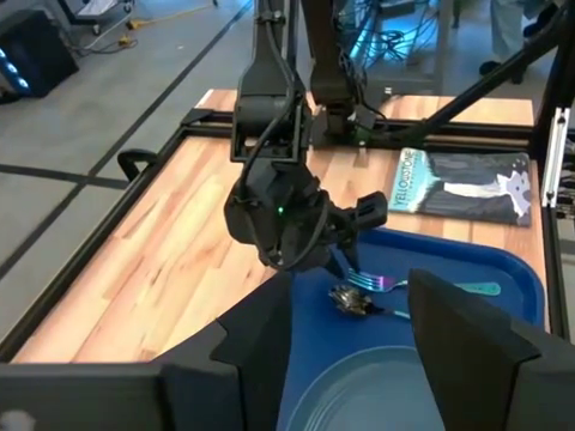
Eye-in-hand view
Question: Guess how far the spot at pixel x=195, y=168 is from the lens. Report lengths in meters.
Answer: 0.829 meters.

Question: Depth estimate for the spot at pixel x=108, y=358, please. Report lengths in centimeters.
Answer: 57.1 centimeters.

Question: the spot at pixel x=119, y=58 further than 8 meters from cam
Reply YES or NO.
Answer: NO.

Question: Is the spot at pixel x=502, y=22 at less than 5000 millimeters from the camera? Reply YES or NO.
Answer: YES.

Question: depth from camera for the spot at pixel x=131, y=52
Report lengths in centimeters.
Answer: 364.7 centimeters.

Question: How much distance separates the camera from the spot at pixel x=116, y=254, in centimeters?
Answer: 70.7 centimeters.

